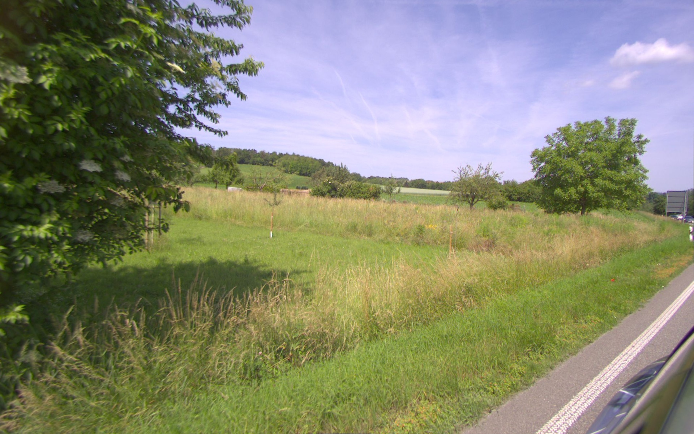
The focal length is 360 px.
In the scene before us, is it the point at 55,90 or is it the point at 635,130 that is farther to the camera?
the point at 635,130

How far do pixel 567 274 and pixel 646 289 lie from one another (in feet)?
8.65

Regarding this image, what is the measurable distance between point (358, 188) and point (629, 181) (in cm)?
2984

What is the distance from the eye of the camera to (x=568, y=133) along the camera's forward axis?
3204 cm

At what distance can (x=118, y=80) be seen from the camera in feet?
8.76

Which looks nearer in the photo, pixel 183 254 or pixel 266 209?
pixel 183 254

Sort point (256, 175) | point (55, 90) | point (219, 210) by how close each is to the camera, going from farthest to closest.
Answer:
point (256, 175), point (219, 210), point (55, 90)

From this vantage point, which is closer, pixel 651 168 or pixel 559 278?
pixel 559 278

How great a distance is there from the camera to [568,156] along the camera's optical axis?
3258cm

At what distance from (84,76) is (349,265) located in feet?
31.2

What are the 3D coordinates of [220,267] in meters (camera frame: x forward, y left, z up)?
(10.73, 3.65, -1.58)

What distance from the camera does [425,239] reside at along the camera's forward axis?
53.4ft

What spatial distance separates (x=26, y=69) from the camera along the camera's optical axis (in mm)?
2389

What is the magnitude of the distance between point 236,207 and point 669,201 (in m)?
68.8

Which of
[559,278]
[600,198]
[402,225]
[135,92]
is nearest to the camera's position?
[135,92]

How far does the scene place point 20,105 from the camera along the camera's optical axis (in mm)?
2553

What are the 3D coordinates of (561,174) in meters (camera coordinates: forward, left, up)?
(32.38, -19.81, 3.30)

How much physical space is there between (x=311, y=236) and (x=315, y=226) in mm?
1790

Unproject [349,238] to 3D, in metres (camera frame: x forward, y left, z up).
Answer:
(17.30, -0.35, -1.21)

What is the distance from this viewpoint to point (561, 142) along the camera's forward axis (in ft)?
107

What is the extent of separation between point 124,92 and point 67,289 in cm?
729

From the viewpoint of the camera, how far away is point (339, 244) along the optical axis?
15.6 meters

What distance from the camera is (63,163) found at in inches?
119
